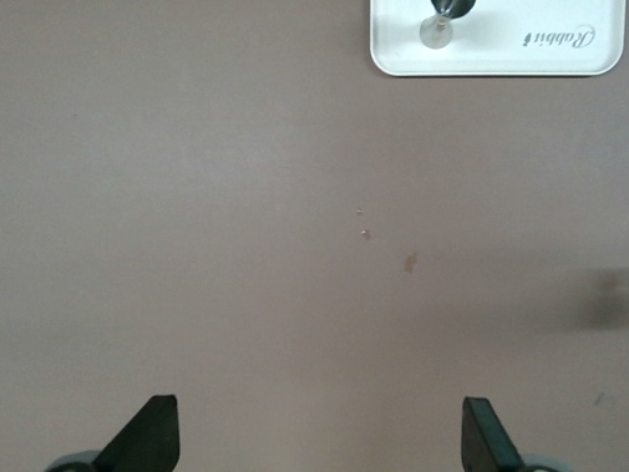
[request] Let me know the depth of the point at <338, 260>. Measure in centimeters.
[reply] 63.1 centimeters
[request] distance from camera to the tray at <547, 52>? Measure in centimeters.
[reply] 57.8 centimeters
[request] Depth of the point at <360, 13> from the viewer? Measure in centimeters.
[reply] 59.9 centimeters
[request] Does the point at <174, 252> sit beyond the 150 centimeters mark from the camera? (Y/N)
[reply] N
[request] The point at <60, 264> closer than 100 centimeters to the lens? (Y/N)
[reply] Y
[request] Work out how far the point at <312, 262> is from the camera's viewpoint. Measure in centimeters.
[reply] 63.5 centimeters
